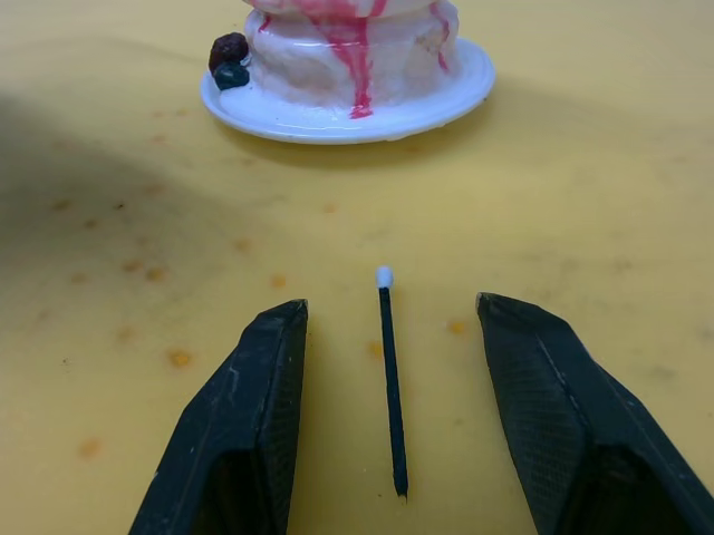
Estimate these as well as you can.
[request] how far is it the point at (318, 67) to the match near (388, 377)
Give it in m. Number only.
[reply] 0.107
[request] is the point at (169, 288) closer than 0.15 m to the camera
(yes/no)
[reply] Yes
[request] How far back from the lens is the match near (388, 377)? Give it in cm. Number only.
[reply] 9.6
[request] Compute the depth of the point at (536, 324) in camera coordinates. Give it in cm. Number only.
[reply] 7.8
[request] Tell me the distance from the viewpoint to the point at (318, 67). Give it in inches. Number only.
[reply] 5.8
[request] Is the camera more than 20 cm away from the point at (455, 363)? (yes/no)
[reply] No
